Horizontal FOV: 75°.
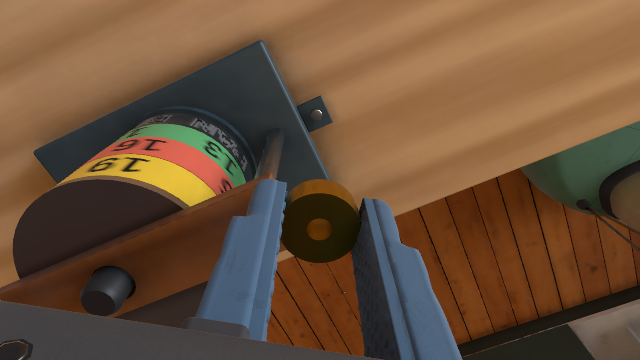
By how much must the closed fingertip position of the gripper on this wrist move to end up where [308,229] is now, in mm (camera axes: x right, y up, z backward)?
(-4, -5, 6)

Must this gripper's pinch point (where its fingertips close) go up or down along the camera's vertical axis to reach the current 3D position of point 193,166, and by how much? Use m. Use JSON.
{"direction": "up", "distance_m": 0.020}

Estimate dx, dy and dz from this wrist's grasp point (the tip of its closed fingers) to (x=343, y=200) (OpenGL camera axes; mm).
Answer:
(8, 5, 14)

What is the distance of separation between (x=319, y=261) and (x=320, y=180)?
2.9 centimetres

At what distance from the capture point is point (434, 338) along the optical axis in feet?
0.295

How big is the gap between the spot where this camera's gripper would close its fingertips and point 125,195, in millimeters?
110

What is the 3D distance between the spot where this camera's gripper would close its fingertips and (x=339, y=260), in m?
1.300

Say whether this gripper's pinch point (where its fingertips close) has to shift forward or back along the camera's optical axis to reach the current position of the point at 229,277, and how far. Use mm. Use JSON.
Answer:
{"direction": "back", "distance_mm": 59}

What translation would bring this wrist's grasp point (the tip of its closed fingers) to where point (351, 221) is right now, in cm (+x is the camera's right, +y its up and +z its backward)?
(1.1, -0.2, 1.1)

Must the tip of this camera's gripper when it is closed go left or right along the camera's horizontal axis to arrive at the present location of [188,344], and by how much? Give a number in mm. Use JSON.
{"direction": "left", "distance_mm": 19}

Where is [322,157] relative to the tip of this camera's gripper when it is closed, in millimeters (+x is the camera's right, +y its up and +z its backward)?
(2, 31, -203)

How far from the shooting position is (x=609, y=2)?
30.8cm

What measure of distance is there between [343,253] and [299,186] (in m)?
0.028

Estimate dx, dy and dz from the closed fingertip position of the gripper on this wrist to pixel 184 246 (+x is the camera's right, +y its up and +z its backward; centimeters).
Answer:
(-6.7, -2.1, -5.3)

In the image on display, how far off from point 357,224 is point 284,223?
0.025 meters

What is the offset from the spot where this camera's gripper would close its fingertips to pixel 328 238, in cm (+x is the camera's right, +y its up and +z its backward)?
(0.3, -0.8, 0.8)

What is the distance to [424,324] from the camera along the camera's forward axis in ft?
0.305

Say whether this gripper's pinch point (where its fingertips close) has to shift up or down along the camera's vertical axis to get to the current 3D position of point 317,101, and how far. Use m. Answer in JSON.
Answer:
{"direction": "up", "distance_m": 0.075}

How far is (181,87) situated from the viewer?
0.315m

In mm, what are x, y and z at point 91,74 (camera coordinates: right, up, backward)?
(-178, 82, -324)
